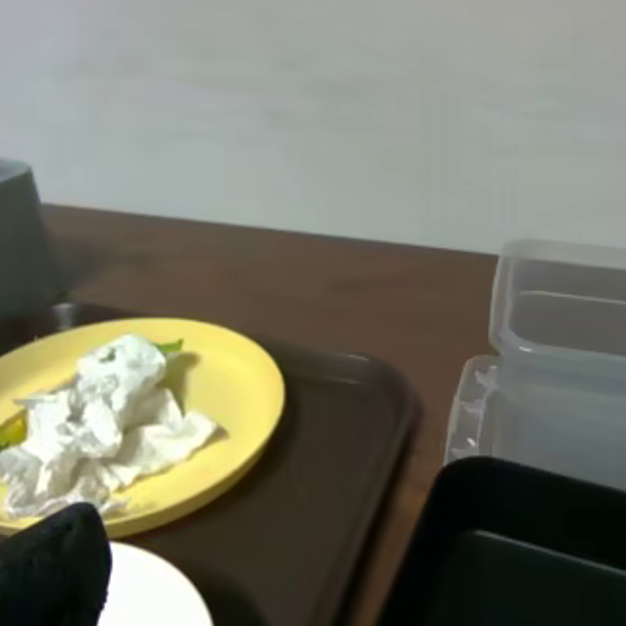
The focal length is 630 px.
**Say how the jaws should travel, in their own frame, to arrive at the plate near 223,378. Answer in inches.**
left 4.6 inches / down 4.8 inches / forward 10.7 inches

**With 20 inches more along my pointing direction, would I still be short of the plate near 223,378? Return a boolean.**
false

